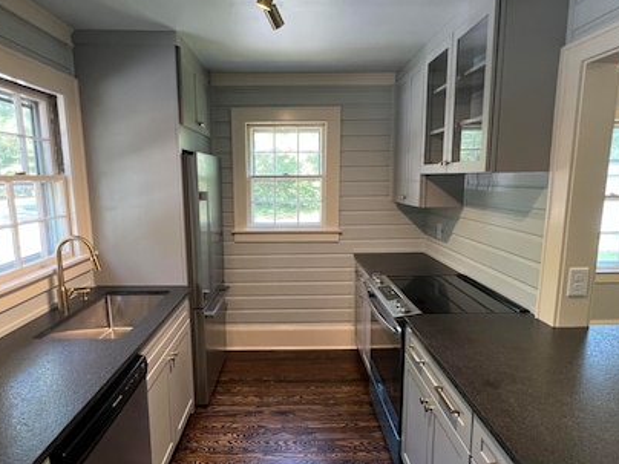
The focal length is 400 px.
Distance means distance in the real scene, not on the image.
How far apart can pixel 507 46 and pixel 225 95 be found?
2.38m

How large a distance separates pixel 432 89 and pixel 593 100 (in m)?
1.13

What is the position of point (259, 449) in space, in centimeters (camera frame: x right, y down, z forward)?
(-31, 132, 238)

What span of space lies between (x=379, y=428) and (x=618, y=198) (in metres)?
3.02

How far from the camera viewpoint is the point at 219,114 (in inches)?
140

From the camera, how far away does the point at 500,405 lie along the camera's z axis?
123 centimetres

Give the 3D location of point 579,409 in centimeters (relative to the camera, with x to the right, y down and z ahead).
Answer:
(80, 53, 121)

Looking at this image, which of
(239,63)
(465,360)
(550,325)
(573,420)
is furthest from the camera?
(239,63)

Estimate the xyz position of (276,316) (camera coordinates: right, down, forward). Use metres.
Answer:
(-0.33, 0.81, 3.80)

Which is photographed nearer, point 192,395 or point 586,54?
point 586,54

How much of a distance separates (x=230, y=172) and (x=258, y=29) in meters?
1.42

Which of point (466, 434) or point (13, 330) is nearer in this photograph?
point (466, 434)

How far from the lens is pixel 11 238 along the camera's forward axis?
75.5 inches

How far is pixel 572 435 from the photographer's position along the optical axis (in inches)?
42.8

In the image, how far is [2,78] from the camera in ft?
6.10

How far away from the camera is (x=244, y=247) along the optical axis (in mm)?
3689

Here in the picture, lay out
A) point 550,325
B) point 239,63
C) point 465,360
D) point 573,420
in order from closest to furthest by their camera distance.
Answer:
point 573,420
point 465,360
point 550,325
point 239,63

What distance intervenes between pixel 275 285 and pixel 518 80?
259cm

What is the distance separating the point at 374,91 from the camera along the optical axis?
11.8 feet

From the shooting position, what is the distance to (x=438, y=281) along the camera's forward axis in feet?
9.05

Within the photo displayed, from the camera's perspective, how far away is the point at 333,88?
3561mm

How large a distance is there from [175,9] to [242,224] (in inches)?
75.6

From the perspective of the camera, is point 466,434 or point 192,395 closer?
point 466,434
